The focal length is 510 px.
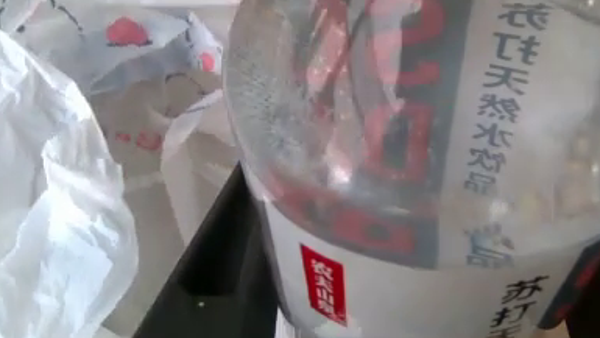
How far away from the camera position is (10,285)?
204mm

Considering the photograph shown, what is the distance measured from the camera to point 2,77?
23.3 cm

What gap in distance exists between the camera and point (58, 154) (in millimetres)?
217

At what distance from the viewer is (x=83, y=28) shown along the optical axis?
29.6 cm

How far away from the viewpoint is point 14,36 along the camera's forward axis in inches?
10.64

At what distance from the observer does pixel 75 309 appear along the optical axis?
0.204 m

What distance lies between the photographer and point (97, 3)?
296 millimetres

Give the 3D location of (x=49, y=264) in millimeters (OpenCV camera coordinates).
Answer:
(-97, 37, 209)

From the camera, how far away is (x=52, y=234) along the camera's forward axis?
0.698ft

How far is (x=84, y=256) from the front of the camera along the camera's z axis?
0.212 metres

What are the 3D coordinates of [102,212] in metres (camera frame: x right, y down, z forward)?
(-0.082, 0.018, 0.220)

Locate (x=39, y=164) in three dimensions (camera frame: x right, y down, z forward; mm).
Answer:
(-106, -2, 220)
